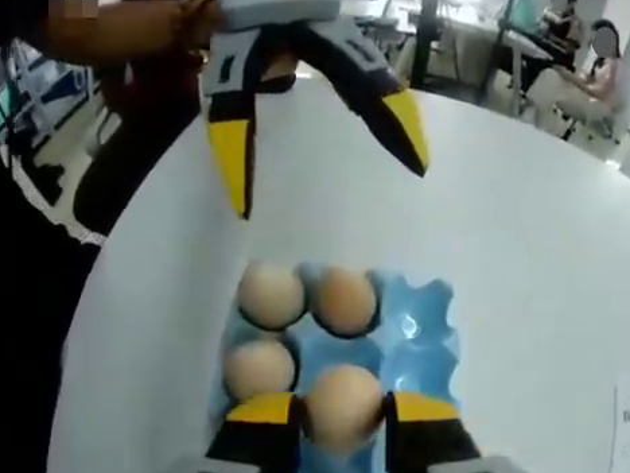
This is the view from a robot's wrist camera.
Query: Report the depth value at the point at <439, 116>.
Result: About 325 mm.
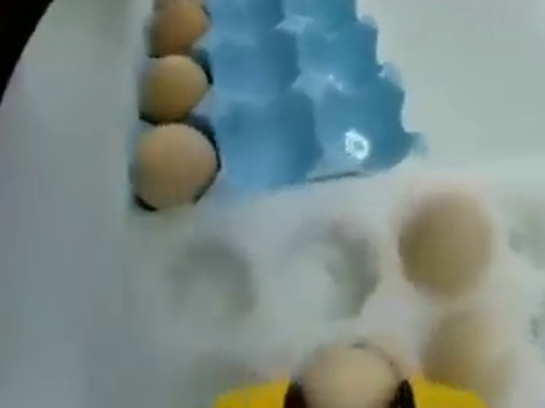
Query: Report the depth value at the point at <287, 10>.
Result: About 189 mm.
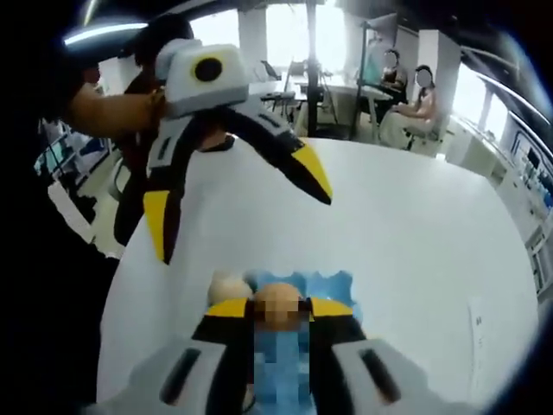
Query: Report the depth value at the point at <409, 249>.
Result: About 215 mm.
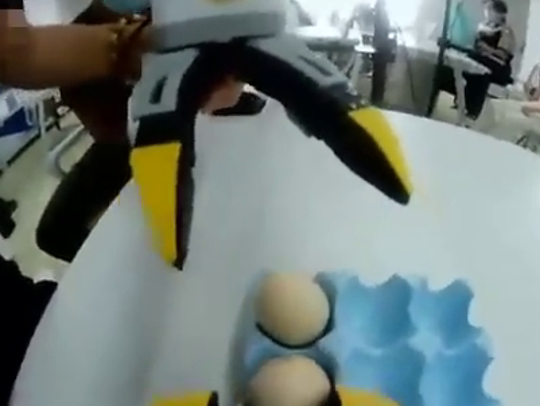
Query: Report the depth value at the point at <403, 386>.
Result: About 110 mm.
